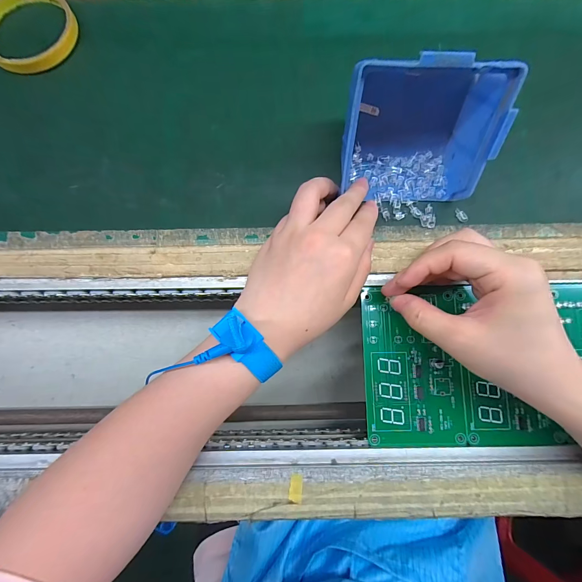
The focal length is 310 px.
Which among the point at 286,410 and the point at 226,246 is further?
the point at 286,410

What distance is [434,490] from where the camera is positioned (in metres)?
0.224

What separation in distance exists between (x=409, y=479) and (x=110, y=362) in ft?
1.065

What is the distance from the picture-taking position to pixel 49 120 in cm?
26.5

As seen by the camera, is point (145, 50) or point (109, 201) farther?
point (145, 50)

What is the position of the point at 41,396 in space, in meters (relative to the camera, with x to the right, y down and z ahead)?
(-0.287, 0.121, 0.334)

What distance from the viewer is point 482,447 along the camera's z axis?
237 millimetres

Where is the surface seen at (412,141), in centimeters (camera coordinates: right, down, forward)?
(9.9, -12.3, 26.1)

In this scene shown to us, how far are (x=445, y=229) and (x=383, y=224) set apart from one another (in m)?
0.051

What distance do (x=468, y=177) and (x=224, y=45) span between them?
242 millimetres

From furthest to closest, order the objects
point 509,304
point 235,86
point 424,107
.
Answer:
point 235,86, point 424,107, point 509,304

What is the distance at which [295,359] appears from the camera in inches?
13.78

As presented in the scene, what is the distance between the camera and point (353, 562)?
30.1 cm

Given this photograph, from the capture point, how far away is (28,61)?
0.878 ft

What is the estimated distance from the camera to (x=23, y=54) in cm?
26.8

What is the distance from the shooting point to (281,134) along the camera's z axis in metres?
0.270

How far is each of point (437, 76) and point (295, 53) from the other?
13.3cm

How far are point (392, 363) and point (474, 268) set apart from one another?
0.099 metres

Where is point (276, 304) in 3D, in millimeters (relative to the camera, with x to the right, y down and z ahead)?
(-10, 10, 203)

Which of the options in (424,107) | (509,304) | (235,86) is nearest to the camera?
(509,304)

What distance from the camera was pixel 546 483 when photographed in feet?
0.749

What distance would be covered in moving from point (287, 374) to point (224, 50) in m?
0.325

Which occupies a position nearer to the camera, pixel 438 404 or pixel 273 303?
pixel 273 303
